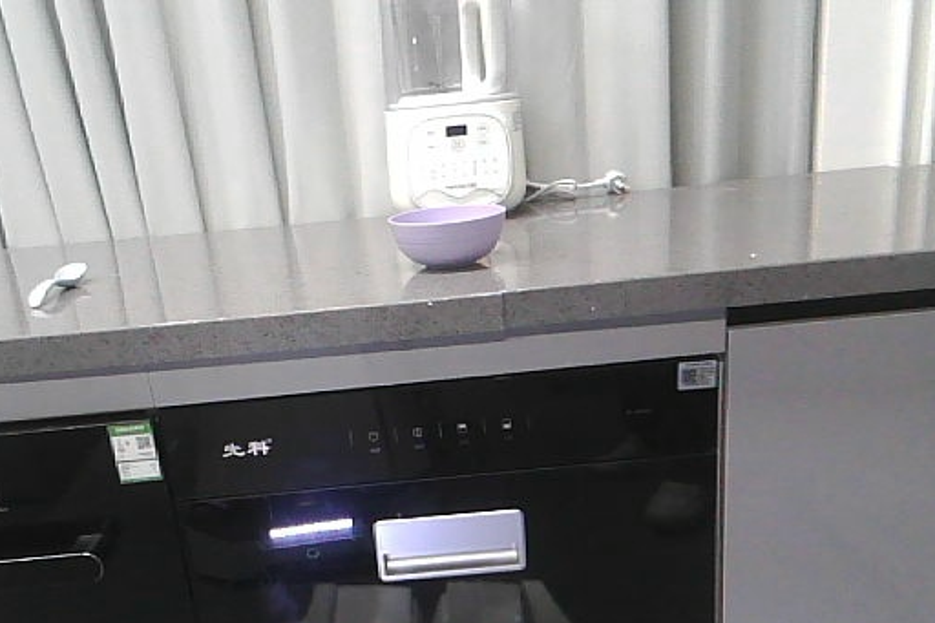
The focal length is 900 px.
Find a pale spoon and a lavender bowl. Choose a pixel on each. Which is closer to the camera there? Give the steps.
Pale spoon: at (53, 282), depth ≈ 108.9 cm
Lavender bowl: at (448, 234), depth ≈ 98.5 cm
Comparison: 98.5 < 108.9
Answer: lavender bowl
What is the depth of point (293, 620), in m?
1.03
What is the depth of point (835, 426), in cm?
96.6
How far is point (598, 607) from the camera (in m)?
1.04
